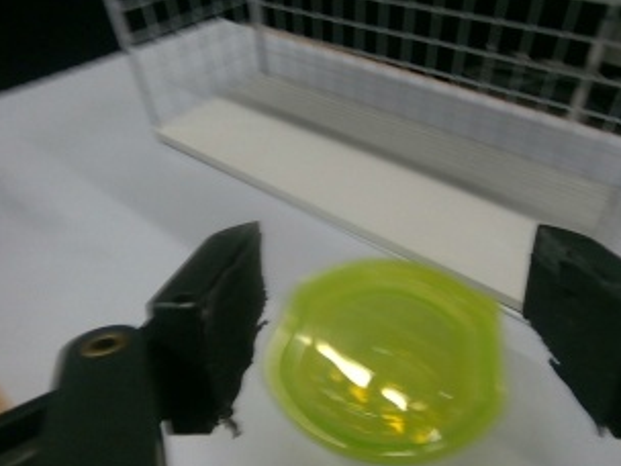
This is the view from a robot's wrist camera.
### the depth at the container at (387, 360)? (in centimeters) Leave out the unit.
19.8

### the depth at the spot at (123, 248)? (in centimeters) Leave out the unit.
34.9

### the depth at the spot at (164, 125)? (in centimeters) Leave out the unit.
45.8

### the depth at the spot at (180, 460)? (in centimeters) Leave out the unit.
23.0

